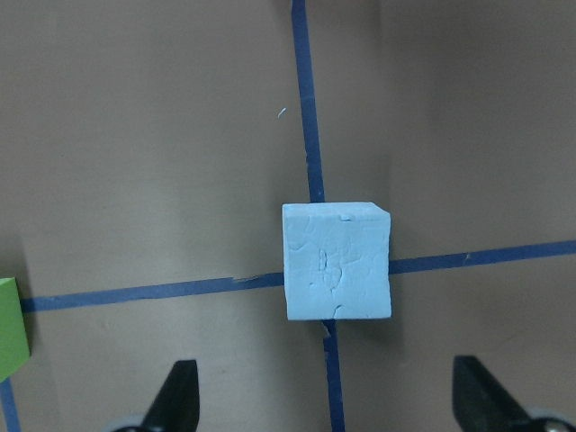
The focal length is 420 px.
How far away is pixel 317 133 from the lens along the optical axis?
0.277 metres

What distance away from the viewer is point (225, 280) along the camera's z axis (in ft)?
0.956

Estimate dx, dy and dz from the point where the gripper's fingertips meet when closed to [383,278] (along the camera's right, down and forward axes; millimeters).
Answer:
(39, -24, 71)

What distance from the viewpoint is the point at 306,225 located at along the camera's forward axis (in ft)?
0.742

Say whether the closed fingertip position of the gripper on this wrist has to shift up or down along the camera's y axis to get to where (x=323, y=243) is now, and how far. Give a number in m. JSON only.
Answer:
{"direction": "up", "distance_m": 0.043}

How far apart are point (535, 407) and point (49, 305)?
1.185 feet

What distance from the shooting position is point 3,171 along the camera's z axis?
0.913 ft

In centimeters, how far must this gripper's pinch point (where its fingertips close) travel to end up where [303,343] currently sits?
14.4

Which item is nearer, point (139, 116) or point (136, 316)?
point (139, 116)

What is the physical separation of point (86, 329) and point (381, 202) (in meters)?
0.225

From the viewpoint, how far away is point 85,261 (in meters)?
0.289

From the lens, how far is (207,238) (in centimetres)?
28.7

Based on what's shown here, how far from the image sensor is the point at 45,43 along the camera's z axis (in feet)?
0.872

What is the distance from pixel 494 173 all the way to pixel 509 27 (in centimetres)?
9.4

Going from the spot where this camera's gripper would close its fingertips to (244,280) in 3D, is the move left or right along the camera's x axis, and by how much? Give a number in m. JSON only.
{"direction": "left", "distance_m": 0.045}

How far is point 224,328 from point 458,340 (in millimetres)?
168

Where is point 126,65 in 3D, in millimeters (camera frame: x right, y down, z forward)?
(-106, -98, 269)

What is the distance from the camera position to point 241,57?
0.882 ft

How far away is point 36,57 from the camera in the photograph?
26.7 centimetres

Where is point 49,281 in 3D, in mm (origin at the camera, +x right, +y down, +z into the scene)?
(-168, 44, 291)

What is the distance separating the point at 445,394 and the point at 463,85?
8.66 inches

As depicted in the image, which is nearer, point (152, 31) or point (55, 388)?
point (152, 31)

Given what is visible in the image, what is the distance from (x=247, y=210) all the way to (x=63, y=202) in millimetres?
125

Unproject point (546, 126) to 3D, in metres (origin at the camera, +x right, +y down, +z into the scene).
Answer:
(0.171, -0.061, 0.278)
